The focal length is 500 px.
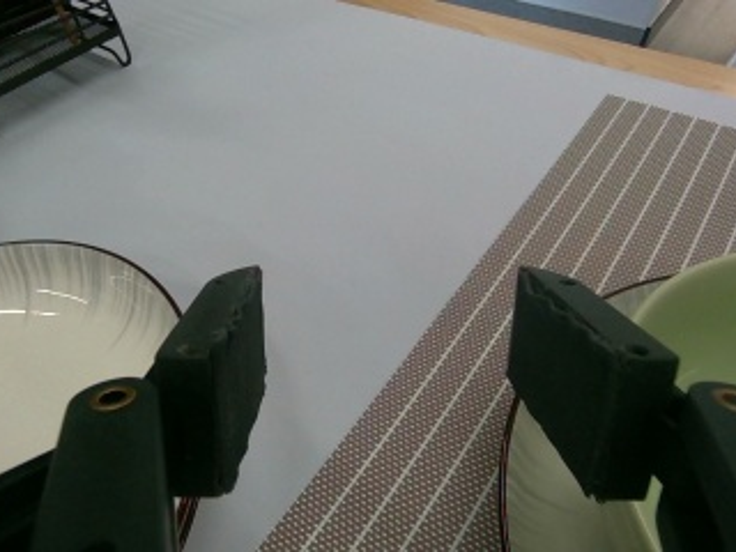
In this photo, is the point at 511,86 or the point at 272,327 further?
the point at 511,86

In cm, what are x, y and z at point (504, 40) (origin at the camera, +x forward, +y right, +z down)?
(38.6, 10.4, -18.1)

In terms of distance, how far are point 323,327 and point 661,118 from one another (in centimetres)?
23.8

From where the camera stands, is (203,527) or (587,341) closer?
(587,341)

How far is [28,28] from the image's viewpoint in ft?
1.221

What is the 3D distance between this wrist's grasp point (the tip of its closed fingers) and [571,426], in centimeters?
4.7

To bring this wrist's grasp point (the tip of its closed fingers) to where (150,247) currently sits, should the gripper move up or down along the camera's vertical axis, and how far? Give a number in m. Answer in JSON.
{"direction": "up", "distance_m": 0.021}

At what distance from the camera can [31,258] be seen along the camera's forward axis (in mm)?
200

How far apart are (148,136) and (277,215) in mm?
121

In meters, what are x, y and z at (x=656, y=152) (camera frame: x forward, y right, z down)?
(0.280, 0.158, -0.067)

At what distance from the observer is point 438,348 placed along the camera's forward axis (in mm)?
207

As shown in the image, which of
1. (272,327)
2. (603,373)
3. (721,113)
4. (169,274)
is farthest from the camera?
(721,113)

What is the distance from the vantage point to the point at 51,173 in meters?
0.293

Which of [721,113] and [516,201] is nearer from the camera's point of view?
[516,201]

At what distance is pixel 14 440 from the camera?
0.176 meters

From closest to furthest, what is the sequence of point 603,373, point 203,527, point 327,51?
point 603,373 < point 203,527 < point 327,51

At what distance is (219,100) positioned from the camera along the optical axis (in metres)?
0.336

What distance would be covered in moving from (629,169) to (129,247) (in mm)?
265

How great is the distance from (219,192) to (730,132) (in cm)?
28.8

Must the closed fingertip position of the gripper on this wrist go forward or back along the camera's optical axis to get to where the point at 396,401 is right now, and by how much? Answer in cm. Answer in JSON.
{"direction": "forward", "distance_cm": 8.0}

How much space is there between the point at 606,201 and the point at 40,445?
10.69 inches

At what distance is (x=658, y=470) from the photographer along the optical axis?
2.86 inches

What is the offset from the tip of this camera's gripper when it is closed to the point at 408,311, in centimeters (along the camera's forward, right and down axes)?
(10.6, 1.4, 0.9)

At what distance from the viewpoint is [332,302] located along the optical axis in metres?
0.224

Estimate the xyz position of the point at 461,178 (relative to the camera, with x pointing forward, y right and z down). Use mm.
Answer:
(274, 50, -53)

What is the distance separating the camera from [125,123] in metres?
0.324

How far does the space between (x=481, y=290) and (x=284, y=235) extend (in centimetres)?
10.0
